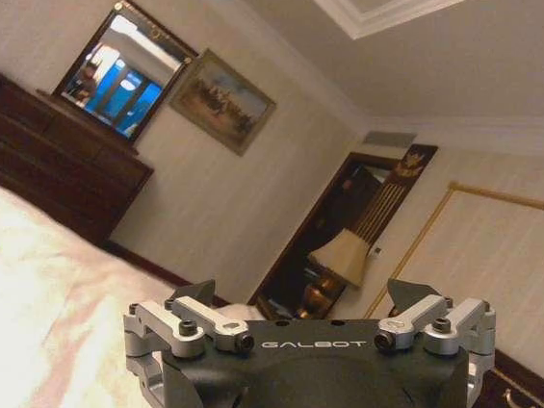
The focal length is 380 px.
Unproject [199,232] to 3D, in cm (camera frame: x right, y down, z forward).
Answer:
(-66.9, 26.1, 354.0)

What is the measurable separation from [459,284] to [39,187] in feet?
9.04

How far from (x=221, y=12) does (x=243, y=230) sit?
1.94m

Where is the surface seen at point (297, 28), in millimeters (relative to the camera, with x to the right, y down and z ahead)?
(201, -1411, 3008)

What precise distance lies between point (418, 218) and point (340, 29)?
1.43 meters

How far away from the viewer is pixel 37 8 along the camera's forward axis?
275.0cm

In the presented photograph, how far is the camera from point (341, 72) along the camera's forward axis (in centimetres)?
327.1

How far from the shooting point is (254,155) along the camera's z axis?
3548 millimetres

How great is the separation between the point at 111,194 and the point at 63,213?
1.131 feet

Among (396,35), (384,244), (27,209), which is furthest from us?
(384,244)

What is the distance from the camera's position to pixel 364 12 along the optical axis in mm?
2495

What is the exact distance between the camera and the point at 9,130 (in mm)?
2496

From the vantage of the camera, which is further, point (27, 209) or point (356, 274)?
point (356, 274)

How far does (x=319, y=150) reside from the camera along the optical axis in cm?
375.1

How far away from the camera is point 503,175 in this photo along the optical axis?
2.23 metres

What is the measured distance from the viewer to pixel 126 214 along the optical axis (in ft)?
10.80

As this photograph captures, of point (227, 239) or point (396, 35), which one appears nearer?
point (396, 35)

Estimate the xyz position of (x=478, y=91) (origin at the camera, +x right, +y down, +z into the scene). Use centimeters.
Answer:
(129.5, -70.7, 232.7)

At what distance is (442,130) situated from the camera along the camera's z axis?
289.2cm

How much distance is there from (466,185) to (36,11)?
3.25m

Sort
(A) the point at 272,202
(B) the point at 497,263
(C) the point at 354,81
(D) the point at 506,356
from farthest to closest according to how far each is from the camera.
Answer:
(A) the point at 272,202, (C) the point at 354,81, (B) the point at 497,263, (D) the point at 506,356

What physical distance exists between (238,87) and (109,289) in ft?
8.18
